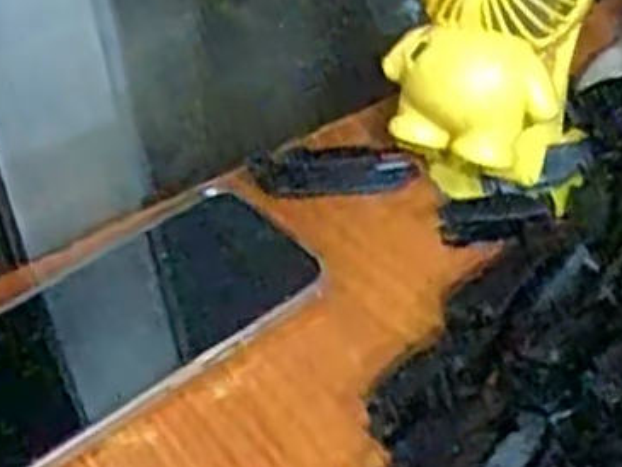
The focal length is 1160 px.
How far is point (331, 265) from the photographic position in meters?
0.48

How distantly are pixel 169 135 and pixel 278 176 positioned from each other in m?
0.37

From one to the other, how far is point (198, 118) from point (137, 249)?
1.138ft

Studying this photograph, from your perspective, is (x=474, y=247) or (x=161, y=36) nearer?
(x=474, y=247)

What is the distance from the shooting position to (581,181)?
50.6 cm

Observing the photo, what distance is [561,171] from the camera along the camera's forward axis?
1.677ft

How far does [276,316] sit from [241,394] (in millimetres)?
37

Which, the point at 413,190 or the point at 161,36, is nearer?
the point at 413,190

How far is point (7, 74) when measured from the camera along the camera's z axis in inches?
34.79

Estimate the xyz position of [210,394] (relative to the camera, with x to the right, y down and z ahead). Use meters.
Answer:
(-0.038, 0.061, 0.447)

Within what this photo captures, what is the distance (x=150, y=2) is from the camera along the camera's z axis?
0.76 metres

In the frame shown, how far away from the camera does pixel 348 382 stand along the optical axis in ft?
1.48

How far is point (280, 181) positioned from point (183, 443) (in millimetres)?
142

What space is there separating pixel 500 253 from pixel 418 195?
0.06 metres

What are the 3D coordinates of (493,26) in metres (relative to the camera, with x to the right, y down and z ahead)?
(0.069, -0.078, 0.433)

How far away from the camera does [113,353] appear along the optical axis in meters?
0.59

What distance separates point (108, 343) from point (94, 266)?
61mm

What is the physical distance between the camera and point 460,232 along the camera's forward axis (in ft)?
1.65

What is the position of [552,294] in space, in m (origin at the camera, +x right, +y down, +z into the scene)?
(0.089, 0.022, 0.424)

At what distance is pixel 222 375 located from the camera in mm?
452
